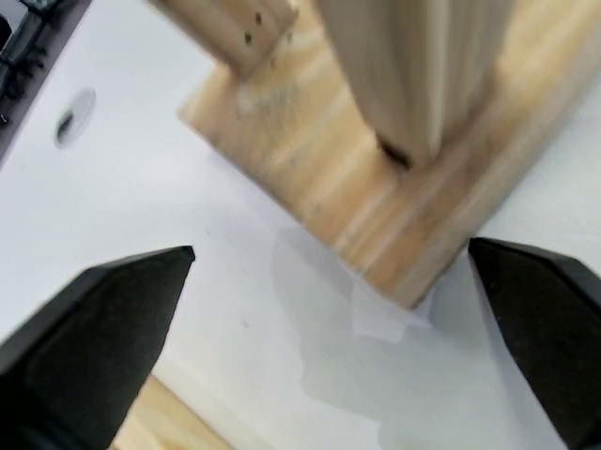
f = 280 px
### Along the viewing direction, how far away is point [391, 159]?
9.8 centimeters.

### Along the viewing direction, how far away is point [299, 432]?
11.2 centimeters.

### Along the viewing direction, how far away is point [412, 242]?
9.1 centimeters.

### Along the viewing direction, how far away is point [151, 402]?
14.1 centimeters.

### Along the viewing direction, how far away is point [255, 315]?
13.4 centimeters.

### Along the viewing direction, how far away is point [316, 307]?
12.4 centimeters.

